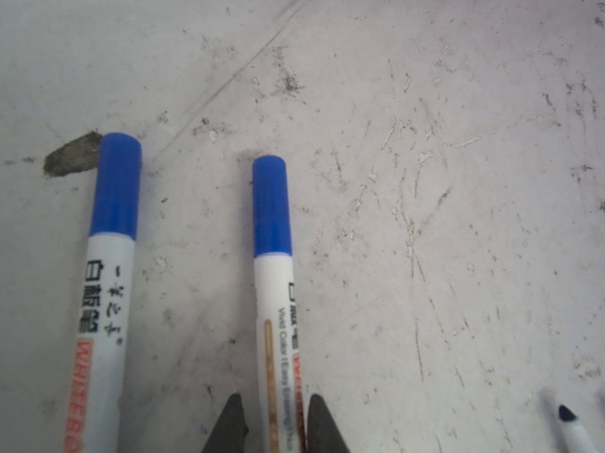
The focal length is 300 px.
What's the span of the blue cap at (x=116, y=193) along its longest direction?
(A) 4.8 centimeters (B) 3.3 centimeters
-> B
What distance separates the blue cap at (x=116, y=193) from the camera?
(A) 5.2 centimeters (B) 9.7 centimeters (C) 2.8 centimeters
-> B
